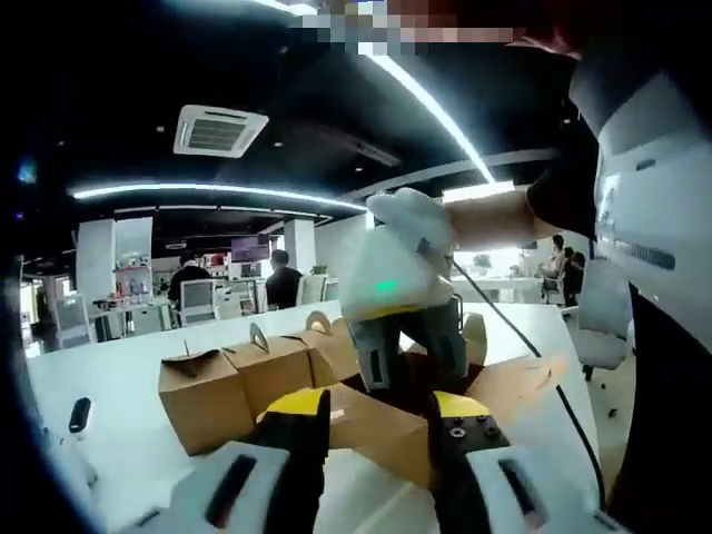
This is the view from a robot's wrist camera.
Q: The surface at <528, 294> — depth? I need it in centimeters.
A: ~212.3 centimeters.
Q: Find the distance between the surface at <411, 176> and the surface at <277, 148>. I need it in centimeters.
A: ~233.6 centimeters.
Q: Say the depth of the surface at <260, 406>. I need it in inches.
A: ~9.0 inches.
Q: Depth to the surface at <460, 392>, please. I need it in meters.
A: ~0.169 meters.
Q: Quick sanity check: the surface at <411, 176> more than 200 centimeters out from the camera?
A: Yep.
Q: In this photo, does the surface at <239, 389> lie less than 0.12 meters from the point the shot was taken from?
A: Nope.
